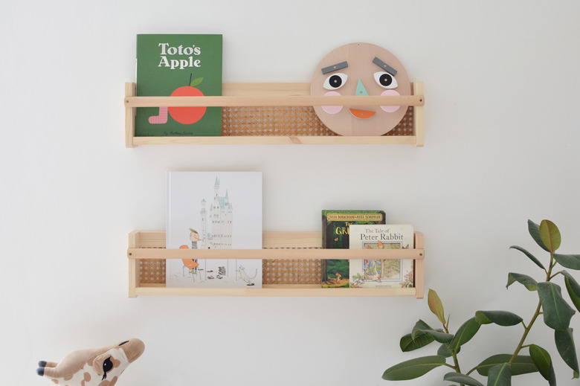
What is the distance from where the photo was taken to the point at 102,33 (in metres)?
1.36

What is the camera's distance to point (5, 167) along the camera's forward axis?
1375 millimetres

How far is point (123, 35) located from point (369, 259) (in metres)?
1.02

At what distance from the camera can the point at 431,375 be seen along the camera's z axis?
140 centimetres

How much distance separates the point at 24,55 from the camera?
4.47 feet

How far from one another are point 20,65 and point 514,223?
1.61m

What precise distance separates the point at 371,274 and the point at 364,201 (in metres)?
0.22

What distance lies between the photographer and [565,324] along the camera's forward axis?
1042mm

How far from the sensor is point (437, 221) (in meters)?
1.38

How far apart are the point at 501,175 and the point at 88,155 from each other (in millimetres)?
1290

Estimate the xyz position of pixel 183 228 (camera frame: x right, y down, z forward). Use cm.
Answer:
(-33, 11, 135)

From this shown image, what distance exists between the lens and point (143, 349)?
4.29ft

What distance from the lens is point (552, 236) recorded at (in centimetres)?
118

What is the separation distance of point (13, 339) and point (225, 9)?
4.02 ft

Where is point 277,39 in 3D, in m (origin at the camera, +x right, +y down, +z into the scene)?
(-0.04, -0.48, 1.36)

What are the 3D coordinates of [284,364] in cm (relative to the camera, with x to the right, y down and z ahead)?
(-2, 54, 139)

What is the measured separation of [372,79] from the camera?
52.6 inches

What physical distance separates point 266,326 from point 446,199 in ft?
2.27
